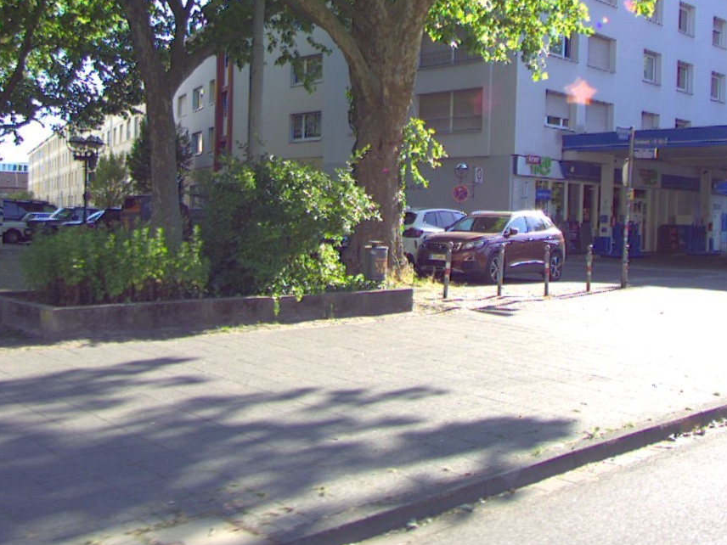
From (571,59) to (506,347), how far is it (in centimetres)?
2857

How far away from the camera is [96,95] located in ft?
112

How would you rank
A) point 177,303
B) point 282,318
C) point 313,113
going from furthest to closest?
point 313,113, point 282,318, point 177,303

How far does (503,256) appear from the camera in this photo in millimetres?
19032

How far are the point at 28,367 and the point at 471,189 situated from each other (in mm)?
28720

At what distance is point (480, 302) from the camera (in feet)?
44.5

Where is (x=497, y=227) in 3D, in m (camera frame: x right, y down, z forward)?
(2.96, -0.99, 19.39)

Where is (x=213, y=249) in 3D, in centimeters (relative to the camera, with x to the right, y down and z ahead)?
(-204, -31, 1127)

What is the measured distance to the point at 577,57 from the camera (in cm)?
3582

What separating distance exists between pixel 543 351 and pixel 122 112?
1084 inches

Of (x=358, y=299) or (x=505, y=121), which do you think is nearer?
(x=358, y=299)

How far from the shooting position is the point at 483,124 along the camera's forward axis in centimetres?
3376

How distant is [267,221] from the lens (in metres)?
10.7

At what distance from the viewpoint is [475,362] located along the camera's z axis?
8.43 m

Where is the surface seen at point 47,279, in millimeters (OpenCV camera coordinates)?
(-3592, 83, 9288)

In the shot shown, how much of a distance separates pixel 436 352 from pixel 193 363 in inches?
105

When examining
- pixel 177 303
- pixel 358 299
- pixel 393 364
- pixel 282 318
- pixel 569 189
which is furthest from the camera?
pixel 569 189

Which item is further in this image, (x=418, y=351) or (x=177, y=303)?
(x=177, y=303)

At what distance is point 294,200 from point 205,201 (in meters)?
1.16

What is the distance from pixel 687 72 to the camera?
44.6 metres

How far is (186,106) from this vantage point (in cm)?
5524

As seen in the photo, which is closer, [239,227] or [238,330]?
[238,330]

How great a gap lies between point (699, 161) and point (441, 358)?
3920cm
